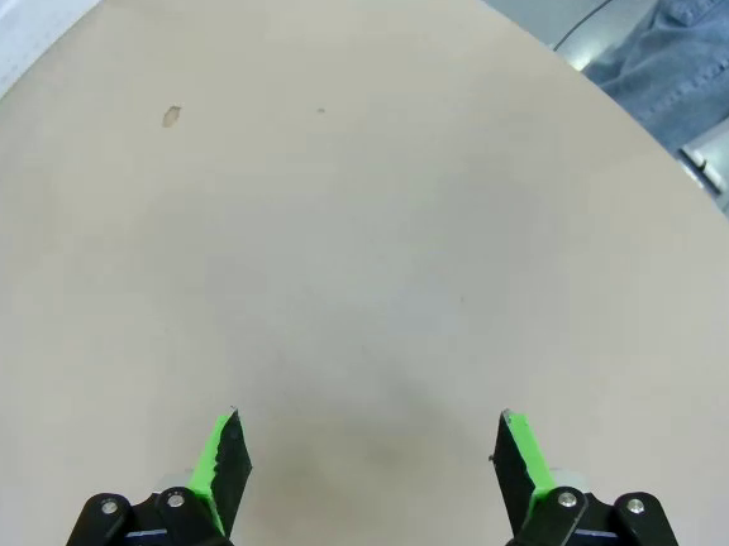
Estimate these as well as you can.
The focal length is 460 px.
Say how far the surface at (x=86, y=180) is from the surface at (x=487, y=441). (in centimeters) approx 29.3 cm
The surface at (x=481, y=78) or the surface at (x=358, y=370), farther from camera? The surface at (x=481, y=78) is further.
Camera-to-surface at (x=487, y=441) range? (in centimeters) 25.1 cm.
